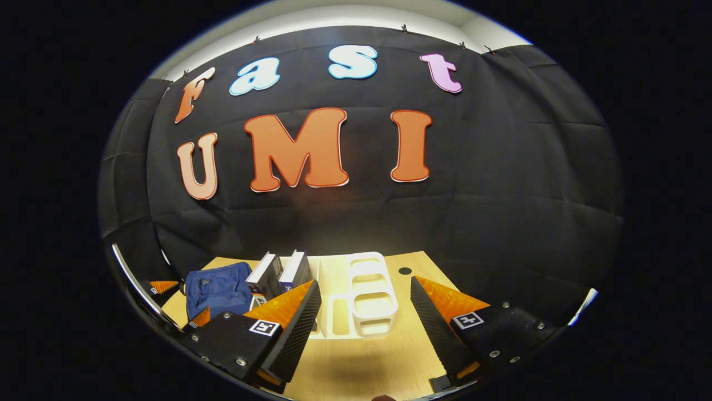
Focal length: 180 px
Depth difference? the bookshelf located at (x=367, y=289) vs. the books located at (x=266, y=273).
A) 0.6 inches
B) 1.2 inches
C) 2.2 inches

C

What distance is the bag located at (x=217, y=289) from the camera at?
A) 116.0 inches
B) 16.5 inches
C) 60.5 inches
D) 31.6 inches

B

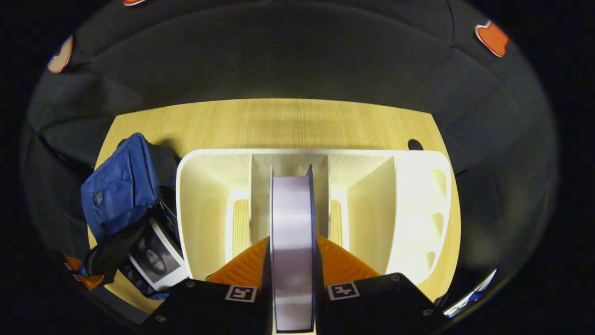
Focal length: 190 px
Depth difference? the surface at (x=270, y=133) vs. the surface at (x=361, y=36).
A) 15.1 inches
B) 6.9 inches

B

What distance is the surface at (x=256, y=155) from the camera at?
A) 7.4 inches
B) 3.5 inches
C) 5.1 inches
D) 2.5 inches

A

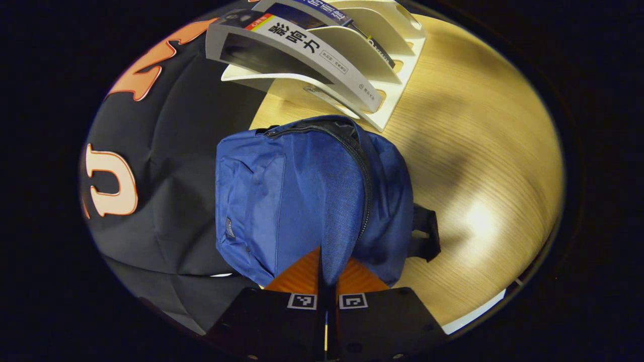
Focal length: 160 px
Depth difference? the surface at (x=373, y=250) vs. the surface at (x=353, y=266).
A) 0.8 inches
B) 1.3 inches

B

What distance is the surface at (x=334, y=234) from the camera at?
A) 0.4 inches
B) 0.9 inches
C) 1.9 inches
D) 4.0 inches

D

